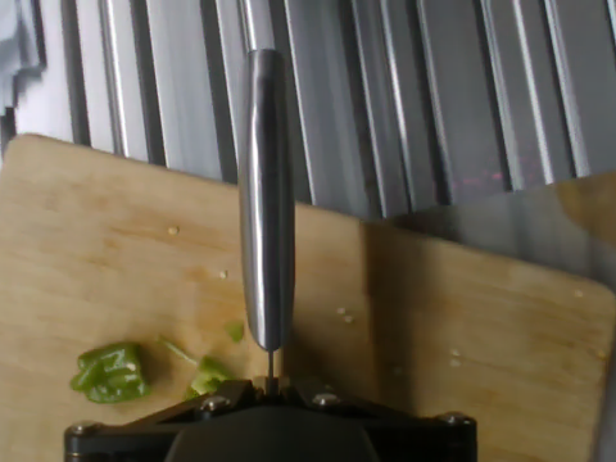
Work out how far point <198, 181> is from the camera's viewpoint. Round it.
Answer: Maybe 31 centimetres.
Work out how far point <190, 154> is from the camera's viewpoint. Round it.
Answer: Roughly 33 centimetres.
How far back from the lens is point <68, 108>? Round it.
Answer: 32 centimetres.
